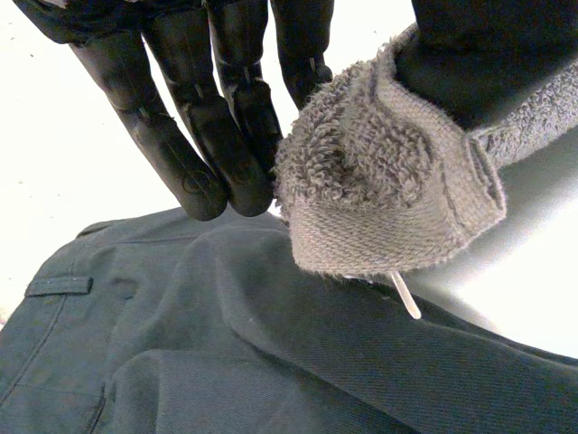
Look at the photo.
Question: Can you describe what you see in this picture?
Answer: Black robotic fingers are near a fluffy grey-brown cloth held above a dark garment with seams, all against a bright white surface.

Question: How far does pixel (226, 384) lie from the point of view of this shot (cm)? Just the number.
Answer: 15.1

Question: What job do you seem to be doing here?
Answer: I seem to be handling laundry, such as sorting or folding it.

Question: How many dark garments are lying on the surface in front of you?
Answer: There is one dark garment.

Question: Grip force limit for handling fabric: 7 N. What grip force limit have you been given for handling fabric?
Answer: The grip force limit is 7 N.

